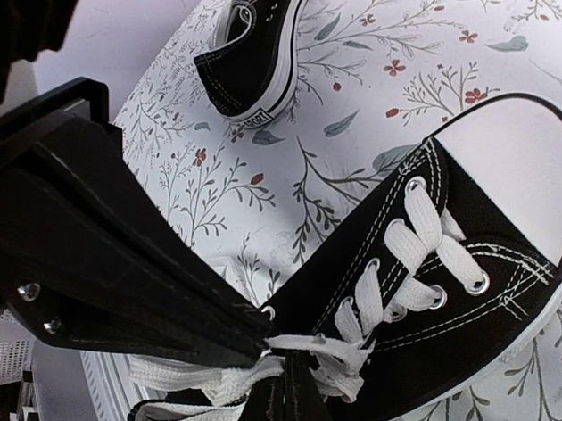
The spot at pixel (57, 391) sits thirty-five centimetres from the camera.
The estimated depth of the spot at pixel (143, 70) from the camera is fifty-four centimetres.
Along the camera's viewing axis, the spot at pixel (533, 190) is eight centimetres out.
